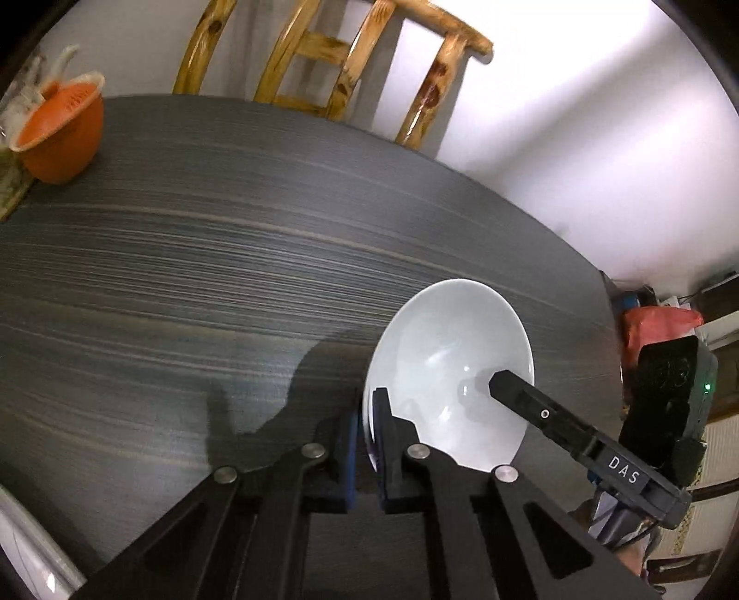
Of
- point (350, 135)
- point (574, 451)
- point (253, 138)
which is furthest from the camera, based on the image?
point (350, 135)

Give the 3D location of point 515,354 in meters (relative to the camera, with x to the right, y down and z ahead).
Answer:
(0.089, 0.022, 0.149)

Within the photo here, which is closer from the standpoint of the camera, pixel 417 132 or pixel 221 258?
pixel 221 258

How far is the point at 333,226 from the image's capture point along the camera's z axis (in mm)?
205

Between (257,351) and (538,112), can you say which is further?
(538,112)

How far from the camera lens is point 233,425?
13.8 cm

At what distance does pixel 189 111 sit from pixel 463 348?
1.008ft

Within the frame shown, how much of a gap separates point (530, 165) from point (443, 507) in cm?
63.8

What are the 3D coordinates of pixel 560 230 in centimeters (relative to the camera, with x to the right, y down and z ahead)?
(54.5, -24.3, 62.1)

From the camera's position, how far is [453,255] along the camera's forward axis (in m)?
0.26

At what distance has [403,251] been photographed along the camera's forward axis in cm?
22.8

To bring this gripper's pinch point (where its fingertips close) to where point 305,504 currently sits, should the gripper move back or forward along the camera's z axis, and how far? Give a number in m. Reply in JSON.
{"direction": "back", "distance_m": 0.069}

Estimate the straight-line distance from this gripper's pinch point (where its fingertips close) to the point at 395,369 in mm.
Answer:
20

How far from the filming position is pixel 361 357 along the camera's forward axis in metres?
0.18

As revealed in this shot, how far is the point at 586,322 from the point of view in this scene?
39.0cm

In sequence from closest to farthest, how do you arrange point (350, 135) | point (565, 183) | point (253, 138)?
point (253, 138), point (350, 135), point (565, 183)

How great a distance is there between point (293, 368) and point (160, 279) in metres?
0.10

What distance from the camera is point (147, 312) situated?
0.428 feet

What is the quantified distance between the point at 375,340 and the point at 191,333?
11.9 centimetres

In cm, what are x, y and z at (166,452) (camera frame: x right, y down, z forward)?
(-10.9, 7.4, 11.5)

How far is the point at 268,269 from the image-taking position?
0.17 m

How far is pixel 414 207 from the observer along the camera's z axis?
0.25m

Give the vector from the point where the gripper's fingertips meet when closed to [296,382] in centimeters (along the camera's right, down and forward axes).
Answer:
(-4.0, 0.4, 3.1)

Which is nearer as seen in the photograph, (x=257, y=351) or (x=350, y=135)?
(x=257, y=351)

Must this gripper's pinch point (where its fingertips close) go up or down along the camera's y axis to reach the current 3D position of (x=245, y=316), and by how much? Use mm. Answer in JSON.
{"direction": "up", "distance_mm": 35}

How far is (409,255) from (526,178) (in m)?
0.49

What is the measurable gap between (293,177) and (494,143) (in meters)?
0.45
